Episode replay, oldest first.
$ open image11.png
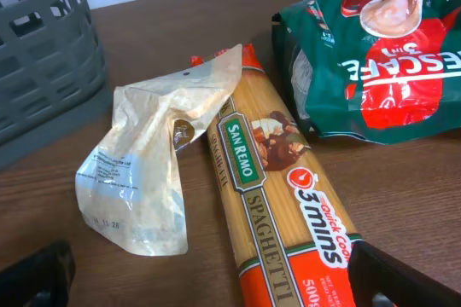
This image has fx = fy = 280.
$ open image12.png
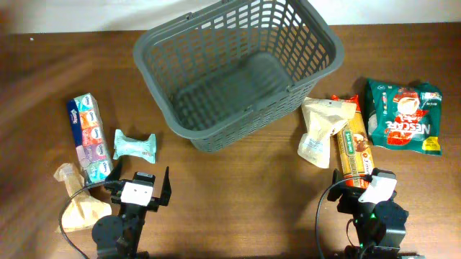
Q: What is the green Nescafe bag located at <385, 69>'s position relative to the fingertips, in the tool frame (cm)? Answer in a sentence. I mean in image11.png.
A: Reaching the green Nescafe bag located at <385, 69> means the fingers travel 14.7 cm to the right, 3.8 cm up and 17.2 cm forward.
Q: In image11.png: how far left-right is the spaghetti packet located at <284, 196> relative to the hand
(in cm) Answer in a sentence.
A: Taken left-right from the claw, the spaghetti packet located at <284, 196> is located 5.1 cm to the right.
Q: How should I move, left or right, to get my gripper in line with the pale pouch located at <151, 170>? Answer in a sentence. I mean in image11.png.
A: Relative to my fingers, the pale pouch located at <151, 170> is on my left.
